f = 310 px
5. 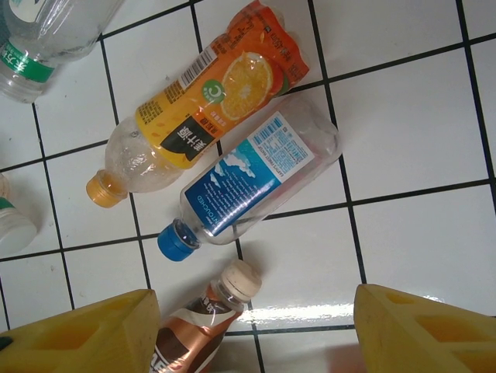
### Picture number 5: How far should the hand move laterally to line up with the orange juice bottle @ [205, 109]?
3.2 cm to the left

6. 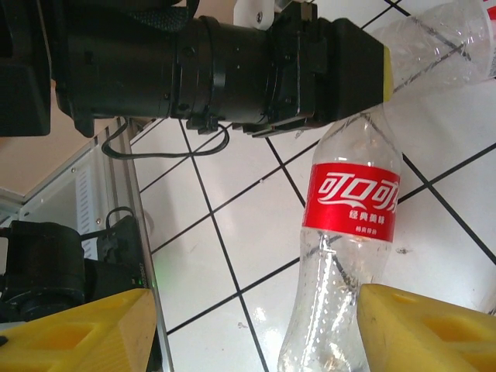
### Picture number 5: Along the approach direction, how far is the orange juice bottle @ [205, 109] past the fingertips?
15.0 cm

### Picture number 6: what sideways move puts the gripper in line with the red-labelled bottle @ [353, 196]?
6.6 cm to the right

